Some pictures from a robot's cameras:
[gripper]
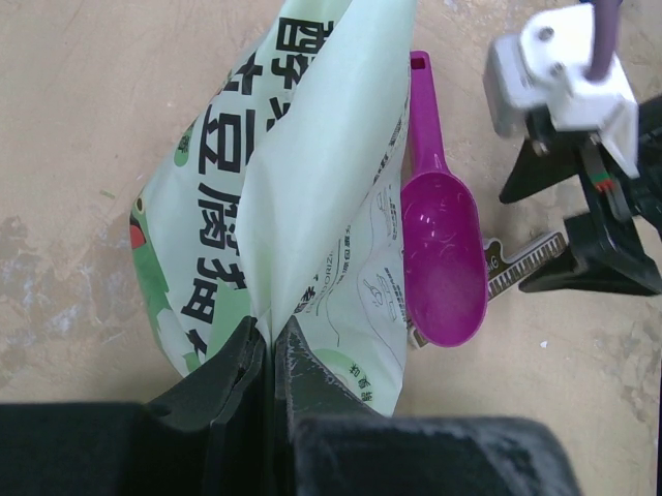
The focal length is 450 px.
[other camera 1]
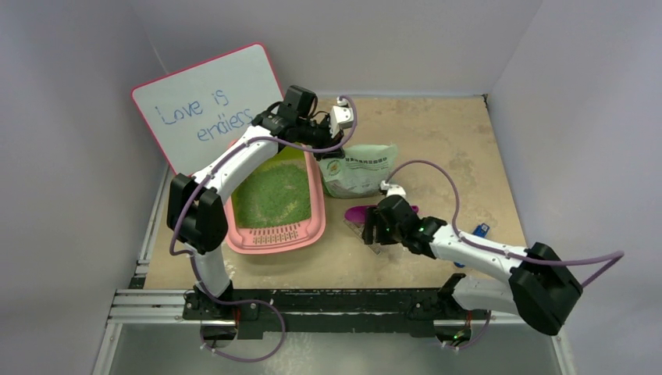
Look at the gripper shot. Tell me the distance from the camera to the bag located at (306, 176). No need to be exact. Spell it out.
fourteen centimetres
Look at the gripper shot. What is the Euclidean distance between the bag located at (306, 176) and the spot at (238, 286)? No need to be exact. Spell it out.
seven centimetres
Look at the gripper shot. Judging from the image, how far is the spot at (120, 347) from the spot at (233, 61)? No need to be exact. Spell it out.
twenty-four centimetres
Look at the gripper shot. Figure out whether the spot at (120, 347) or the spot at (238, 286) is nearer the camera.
the spot at (238, 286)
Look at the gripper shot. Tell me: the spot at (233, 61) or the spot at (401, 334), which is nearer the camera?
the spot at (401, 334)
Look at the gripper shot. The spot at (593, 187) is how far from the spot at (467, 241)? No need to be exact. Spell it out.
ten centimetres
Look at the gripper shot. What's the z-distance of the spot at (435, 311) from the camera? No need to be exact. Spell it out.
thirty centimetres
